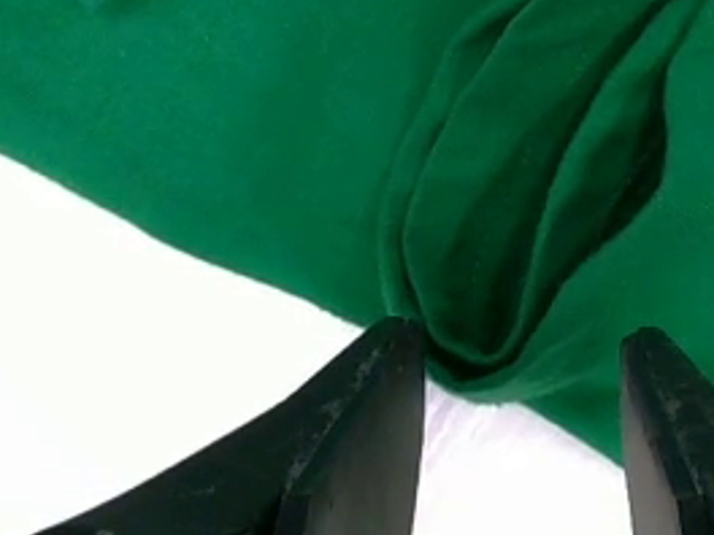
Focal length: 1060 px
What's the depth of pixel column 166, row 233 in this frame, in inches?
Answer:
Roughly 6.9 in from the viewpoint.
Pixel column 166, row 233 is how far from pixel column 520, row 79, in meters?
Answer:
Estimated: 0.062 m.
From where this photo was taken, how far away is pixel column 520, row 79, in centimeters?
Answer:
Roughly 15.4 cm from the viewpoint.
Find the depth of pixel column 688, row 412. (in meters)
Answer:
I'd estimate 0.103 m.
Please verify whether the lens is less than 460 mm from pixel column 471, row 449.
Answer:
Yes
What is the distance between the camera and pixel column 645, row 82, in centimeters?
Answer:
About 14.7 cm from the camera.
